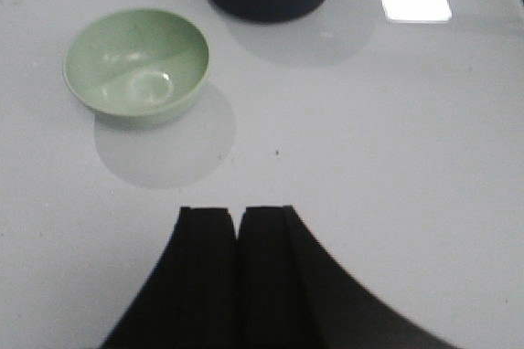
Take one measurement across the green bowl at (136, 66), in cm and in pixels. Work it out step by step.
True size ≈ 13.2 cm
Edges: (72, 43), (202, 83)
Size in the image = √((202 − 72)² + (83 − 43)²) = 136 px
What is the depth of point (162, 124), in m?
0.448
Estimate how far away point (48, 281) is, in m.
0.361
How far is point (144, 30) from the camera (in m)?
0.479
